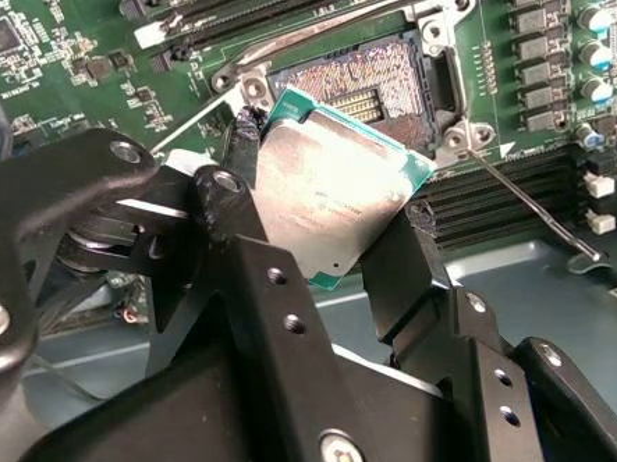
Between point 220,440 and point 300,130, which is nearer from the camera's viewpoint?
point 220,440

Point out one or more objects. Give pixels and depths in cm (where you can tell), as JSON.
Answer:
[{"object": "cpu", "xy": [327, 189], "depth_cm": 14.7}, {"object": "thin locking lever", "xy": [531, 206]}]

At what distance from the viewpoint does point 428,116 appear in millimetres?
224

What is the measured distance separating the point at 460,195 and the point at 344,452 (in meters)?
0.199

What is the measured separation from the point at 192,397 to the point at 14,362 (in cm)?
2.1

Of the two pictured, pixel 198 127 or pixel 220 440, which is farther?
pixel 198 127

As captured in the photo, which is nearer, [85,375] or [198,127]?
[198,127]

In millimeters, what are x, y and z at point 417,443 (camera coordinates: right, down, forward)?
(16, 31, 82)

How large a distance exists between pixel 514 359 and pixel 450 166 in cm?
13.8

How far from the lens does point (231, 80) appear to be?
21.4 cm

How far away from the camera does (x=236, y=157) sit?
135mm

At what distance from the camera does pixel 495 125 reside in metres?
0.230

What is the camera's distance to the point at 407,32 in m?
0.204

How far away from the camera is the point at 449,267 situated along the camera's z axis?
0.892 feet

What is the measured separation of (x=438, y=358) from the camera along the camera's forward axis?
0.363ft

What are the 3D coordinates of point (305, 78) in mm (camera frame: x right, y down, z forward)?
(-1, -60, 214)

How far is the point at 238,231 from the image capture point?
0.104m

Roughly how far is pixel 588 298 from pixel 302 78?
0.494ft
